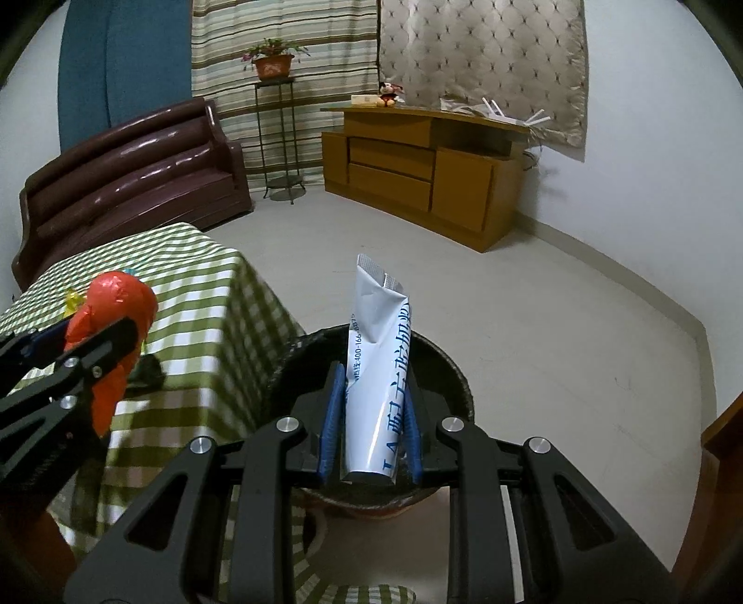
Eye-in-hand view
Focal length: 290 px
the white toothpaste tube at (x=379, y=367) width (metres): 0.024
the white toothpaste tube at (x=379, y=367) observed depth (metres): 0.106
